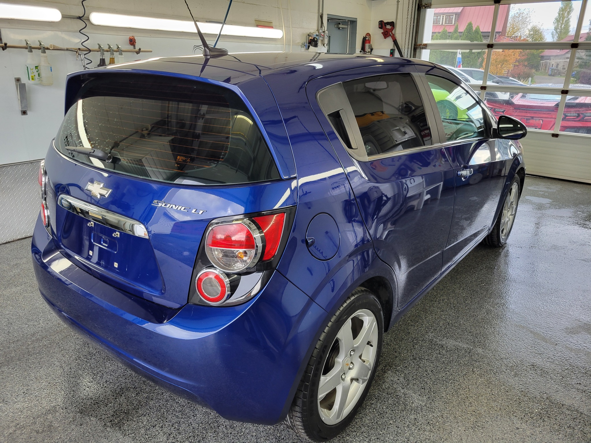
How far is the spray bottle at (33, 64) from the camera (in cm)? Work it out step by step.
Endpoints: (27, 39), (32, 83)
True size ~ 32.3 cm
Size in the image = sqrt((32 - 27)**2 + (83 - 39)**2) = 44 px
Focal length ~ 440 px
Depth = focal length * true size / size in the image = 440 * 32.3 / 44 = 323.0 cm
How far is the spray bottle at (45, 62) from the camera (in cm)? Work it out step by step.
Endpoints: (42, 42), (45, 85)
True size ~ 33.2 cm
Size in the image = sqrt((45 - 42)**2 + (85 - 42)**2) = 43 px
Depth = focal length * true size / size in the image = 440 * 33.2 / 43 = 339.7 cm
